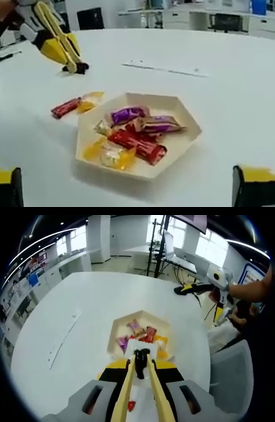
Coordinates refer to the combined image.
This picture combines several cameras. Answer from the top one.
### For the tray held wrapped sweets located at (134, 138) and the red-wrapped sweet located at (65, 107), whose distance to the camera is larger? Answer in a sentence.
Measured from the camera, the farther of the tray held wrapped sweets located at (134, 138) and the red-wrapped sweet located at (65, 107) is the red-wrapped sweet.

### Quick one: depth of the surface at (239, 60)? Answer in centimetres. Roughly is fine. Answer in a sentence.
The estimated depth of the surface at (239, 60) from the camera is 58 cm.

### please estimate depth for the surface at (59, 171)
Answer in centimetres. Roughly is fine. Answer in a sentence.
The surface at (59, 171) is at a depth of 28 cm.

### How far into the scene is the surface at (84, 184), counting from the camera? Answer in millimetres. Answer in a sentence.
The surface at (84, 184) has a depth from the camera of 253 mm.

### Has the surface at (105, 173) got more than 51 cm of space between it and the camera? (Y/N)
N

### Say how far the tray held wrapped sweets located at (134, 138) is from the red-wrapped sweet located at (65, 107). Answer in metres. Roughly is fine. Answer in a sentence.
The estimated distance from the red-wrapped sweet located at (65, 107) to the tray held wrapped sweets located at (134, 138) is 0.21 m.

